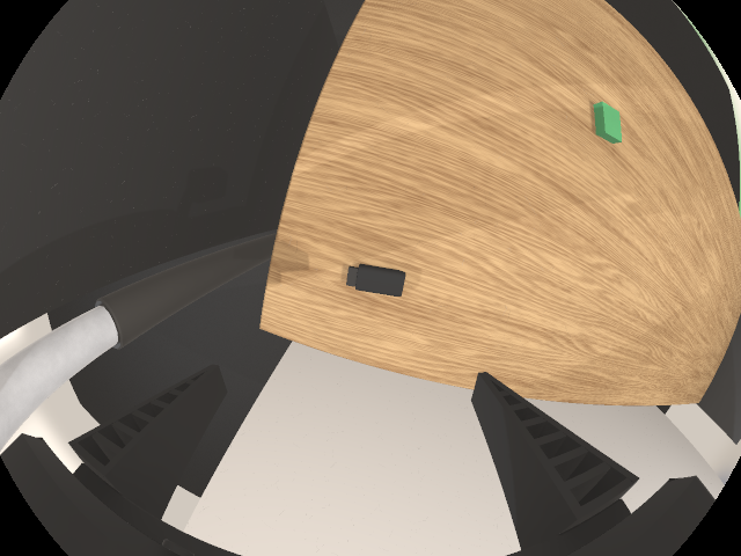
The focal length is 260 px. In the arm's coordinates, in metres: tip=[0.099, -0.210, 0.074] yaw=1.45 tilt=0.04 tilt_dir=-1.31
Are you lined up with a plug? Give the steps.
Plug: at (376, 279)
Spot straight below the gripper: (367, 276)
Error right in the image ≈ 0.008 m
Error up in the image ≈ -0.003 m
Image right, in the arm's axes = (cos(yaw), sin(yaw)) = (cos(1.45), sin(1.45)) = (0.121, 0.993)
Image up, in the arm's axes = (-sin(yaw), cos(yaw)) = (-0.993, 0.121)
Move = error right * image right + error up * image up = 0.008 * (0.121, 0.993) + (-0.003) * (-0.993, 0.121) = (0.004, 0.008) m
Goal = tip + move = (0.099, -0.210) + (0.004, 0.008) = (0.103, -0.202) m
Length of the move = sqrt(0.004^2 + 0.008^2) = 0.009 m
Lined up (within 0.02 m)? 0.009 < 0.02, so yes
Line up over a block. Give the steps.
Block: at (607, 123)
Spot straight below the gripper: (367, 276)
Error right in the image ≈ 0.257 m
Error up in the image ≈ 0.174 m
Image right, in the arm's axes = (cos(yaw), sin(yaw)) = (cos(1.45), sin(1.45)) = (0.121, 0.993)
Image up, in the arm's axes = (-sin(yaw), cos(yaw)) = (-0.993, 0.121)
Move = error right * image right + error up * image up = 0.257 * (0.121, 0.993) + 0.174 * (-0.993, 0.121) = (-0.142, 0.276) m
Goal = tip + move = (0.099, -0.210) + (-0.142, 0.276) = (-0.043, 0.066) m
Length of the move = sqrt((-0.142)^2 + 0.276^2) = 0.310 m
Lined up to begin with (within 0.02 m)? 0.310 >= 0.02, so no
